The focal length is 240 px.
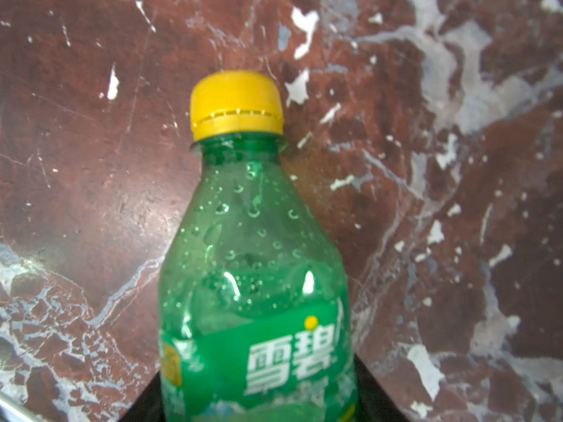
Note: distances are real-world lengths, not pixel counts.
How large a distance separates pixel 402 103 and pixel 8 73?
17.9cm

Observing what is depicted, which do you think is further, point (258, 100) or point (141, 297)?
point (141, 297)

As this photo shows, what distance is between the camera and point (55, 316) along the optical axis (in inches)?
4.63

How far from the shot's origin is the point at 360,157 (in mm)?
105

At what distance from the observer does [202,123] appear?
0.07 meters

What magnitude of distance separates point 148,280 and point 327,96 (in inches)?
4.58

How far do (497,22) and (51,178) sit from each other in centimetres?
20.1

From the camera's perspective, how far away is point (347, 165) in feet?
0.34

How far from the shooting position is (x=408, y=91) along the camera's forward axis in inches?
3.98

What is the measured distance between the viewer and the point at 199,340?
0.169ft

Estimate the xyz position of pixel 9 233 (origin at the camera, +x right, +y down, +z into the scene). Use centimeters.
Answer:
(-14.3, 1.1, 11.2)

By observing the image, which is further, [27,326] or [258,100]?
[27,326]

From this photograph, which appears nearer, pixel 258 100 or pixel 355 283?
pixel 258 100

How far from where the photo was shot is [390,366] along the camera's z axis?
0.12 metres

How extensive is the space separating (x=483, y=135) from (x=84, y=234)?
184 millimetres

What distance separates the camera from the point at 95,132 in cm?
10.4

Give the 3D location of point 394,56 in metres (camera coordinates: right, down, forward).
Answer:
(0.044, -0.058, 0.099)

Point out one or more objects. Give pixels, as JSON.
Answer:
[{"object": "green bottle", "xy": [253, 274]}]
